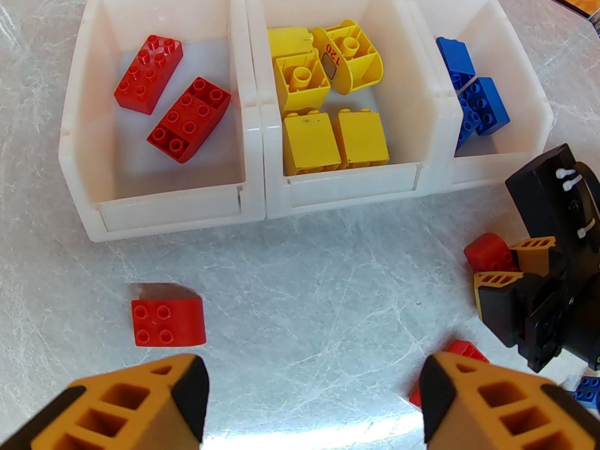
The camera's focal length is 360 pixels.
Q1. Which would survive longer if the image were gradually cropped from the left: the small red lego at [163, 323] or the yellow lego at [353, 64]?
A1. the yellow lego

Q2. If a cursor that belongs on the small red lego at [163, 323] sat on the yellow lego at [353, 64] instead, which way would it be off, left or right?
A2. right

